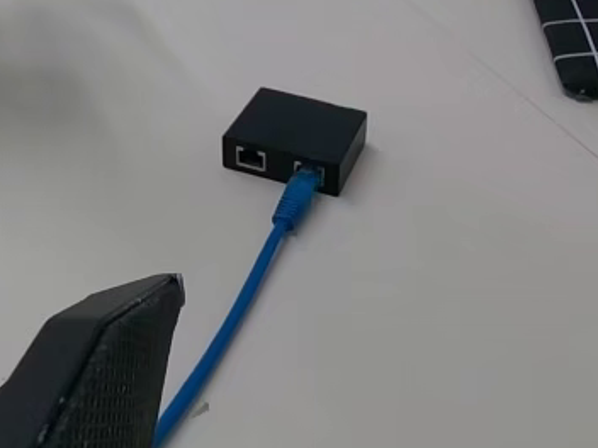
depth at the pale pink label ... Pale pink label not found.
far object the spot at pixel [163, 24] vs the spot at pixel [279, 197] ... The spot at pixel [163, 24].
box position in the image ... [294, 140]
